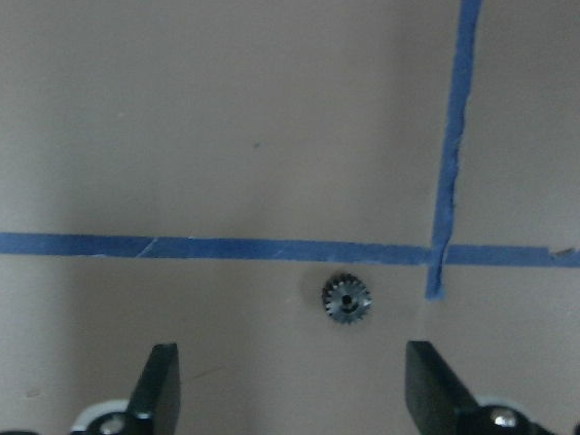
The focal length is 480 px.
Give the along-axis distance from the fingertip plane to the toothed twin gear at <346, 295>.
A: 0.241 m B: 0.127 m C: 0.067 m
C
Determine whether the gripper is lined up with the toothed twin gear at <346, 295> to a tolerance of 0.02 m.
A: Yes B: No
B
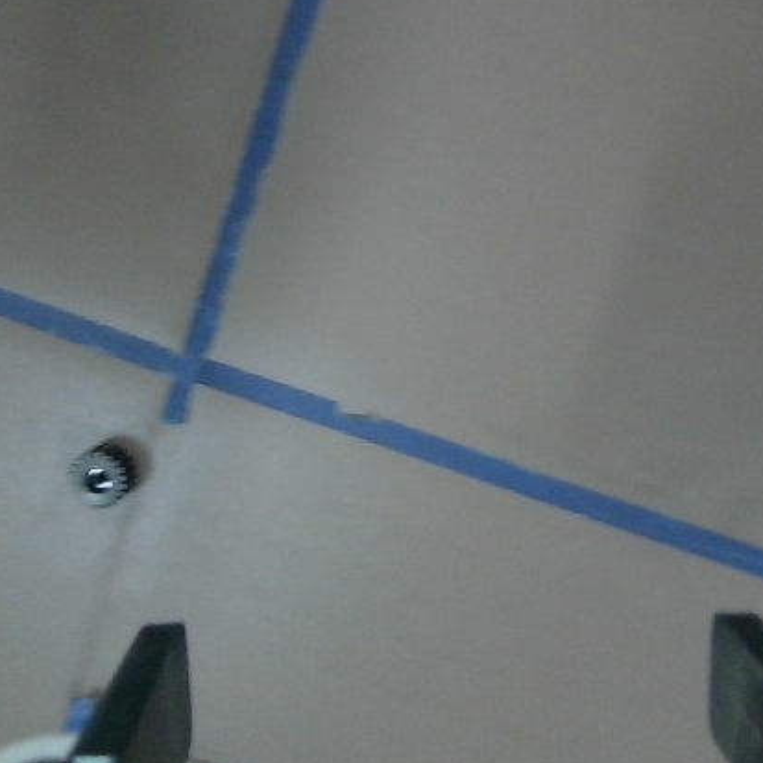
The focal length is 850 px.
Give the along-axis distance from the fingertip plane to the toothed twin gear at <104, 475>.
A: 0.154 m B: 0.271 m
A
